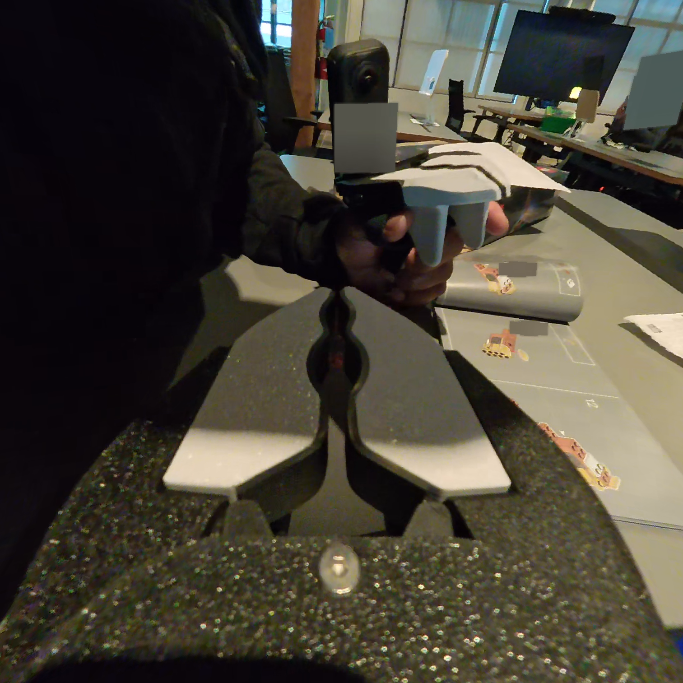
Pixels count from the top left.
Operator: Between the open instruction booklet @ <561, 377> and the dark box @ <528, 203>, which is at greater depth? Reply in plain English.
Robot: The dark box sits farther back.
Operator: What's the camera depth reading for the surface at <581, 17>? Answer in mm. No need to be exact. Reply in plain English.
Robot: About 4404 millimetres from the camera.
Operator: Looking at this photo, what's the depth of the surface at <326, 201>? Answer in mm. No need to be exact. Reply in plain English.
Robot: 326 millimetres, roughly.
